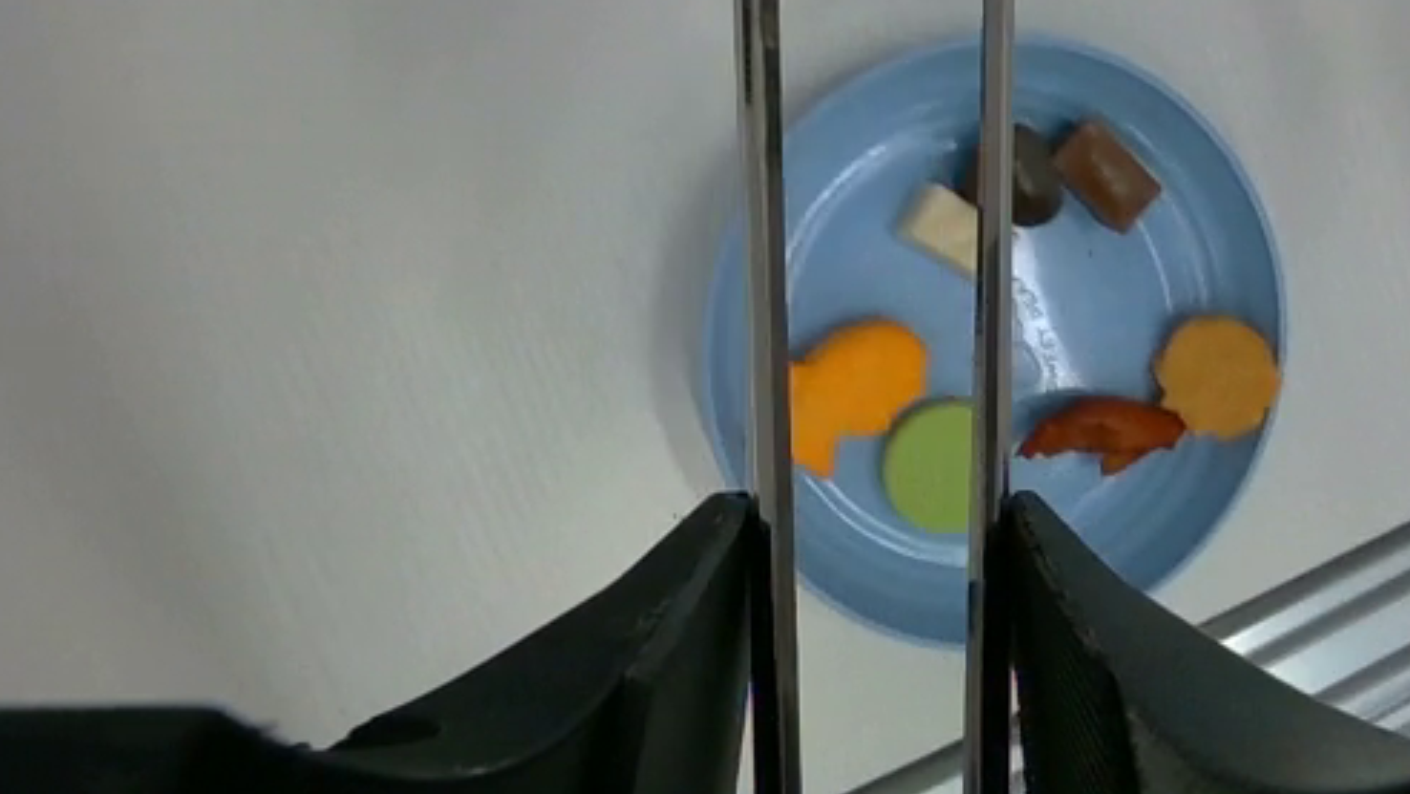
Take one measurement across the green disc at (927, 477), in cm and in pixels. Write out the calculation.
Physical span ≈ 4.5 cm
Endpoints: (927, 399), (927, 531)
Apparent span = 531 − 399 = 132 px
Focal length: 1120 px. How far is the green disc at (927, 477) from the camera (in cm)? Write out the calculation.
Depth = focal length × physical span / apparent span = 1120 × 4.5 / 132 = 38.2 cm
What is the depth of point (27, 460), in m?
0.32
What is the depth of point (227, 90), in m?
0.32
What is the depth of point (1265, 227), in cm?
37.4
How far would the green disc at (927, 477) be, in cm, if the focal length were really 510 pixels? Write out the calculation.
Depth = focal length × physical span / apparent span = 510 × 4.5 / 132 = 17.4 cm
